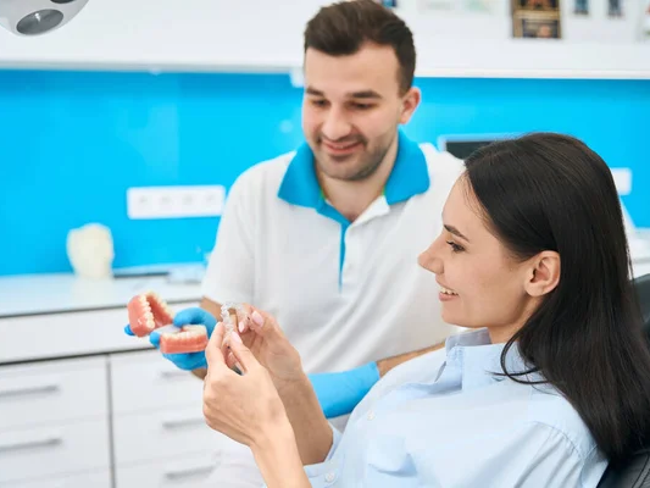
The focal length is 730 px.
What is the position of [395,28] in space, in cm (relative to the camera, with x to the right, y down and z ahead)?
(16, -49, 164)

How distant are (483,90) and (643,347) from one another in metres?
2.50

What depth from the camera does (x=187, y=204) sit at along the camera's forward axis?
2999mm

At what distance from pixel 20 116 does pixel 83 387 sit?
1125 millimetres

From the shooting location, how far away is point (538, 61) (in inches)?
119

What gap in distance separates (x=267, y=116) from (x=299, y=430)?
1.89 metres

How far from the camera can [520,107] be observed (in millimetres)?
3461

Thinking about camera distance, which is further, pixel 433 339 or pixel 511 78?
pixel 511 78

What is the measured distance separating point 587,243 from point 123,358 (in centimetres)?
169

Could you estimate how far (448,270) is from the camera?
1175mm

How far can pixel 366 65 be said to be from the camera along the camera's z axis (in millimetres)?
1603

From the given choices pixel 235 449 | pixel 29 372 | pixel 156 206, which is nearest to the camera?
pixel 235 449

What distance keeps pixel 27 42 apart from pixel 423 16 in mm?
1585

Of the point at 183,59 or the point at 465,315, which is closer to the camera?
the point at 465,315

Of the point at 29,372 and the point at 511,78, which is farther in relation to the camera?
the point at 511,78

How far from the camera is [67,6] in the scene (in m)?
1.06

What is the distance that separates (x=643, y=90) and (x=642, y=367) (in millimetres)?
3002

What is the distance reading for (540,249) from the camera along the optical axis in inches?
42.2

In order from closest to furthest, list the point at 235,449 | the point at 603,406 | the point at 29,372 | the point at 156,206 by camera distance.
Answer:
the point at 603,406 < the point at 235,449 < the point at 29,372 < the point at 156,206

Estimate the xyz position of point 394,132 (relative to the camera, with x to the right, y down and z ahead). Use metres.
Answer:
(0.17, -0.27, 1.74)

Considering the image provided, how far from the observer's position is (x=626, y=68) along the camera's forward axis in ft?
10.3

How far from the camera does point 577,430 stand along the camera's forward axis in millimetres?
997

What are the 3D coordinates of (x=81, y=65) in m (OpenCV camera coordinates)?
(-0.85, -0.62, 2.55)
